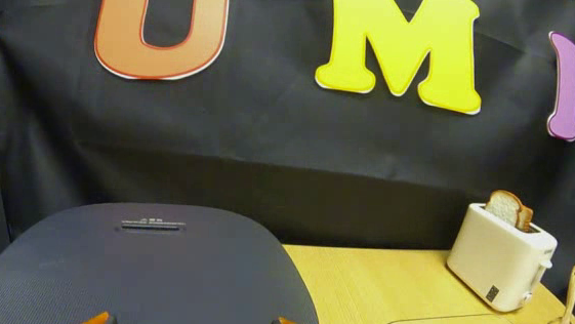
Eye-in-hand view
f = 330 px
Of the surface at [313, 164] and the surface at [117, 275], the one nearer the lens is the surface at [117, 275].
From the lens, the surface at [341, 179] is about 59.8 centimeters away.
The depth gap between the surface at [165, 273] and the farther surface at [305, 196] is 43.3 centimeters.
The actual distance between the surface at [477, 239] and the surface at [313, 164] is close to 36.1 centimeters.
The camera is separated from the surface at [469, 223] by 56.3 centimeters.
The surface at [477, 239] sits 53.1 centimeters from the camera.
